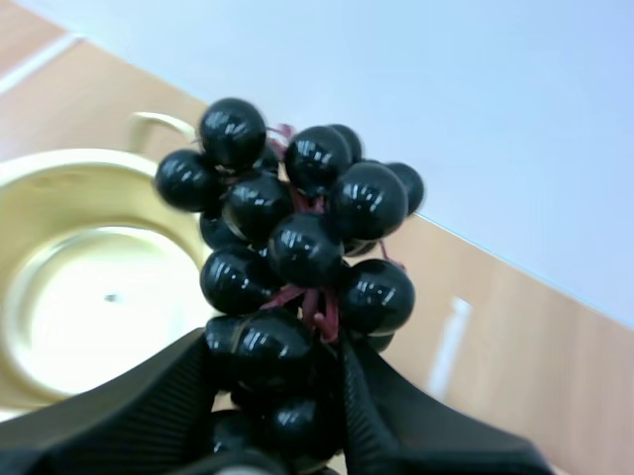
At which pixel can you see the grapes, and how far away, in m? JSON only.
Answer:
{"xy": [297, 237], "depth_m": 0.099}

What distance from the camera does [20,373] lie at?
0.601ft

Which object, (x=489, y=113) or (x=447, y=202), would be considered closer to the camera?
(x=489, y=113)

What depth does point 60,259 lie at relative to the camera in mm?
208

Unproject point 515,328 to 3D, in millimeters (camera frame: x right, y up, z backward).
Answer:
(165, -74, -323)

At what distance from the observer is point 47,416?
6.4cm

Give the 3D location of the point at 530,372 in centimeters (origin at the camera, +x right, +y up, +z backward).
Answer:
(16.9, -10.6, -30.7)

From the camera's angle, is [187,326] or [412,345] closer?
[187,326]

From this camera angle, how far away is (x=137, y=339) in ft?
0.66

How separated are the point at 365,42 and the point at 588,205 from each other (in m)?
0.19

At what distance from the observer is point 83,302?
0.20 meters

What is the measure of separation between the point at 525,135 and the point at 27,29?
46.6 centimetres

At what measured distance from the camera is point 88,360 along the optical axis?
19.1cm

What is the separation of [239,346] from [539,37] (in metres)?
0.22

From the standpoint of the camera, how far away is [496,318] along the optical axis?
12.77 inches

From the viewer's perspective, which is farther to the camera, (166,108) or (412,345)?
(166,108)

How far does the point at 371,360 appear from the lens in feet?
0.30

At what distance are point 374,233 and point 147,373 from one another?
6.3 centimetres
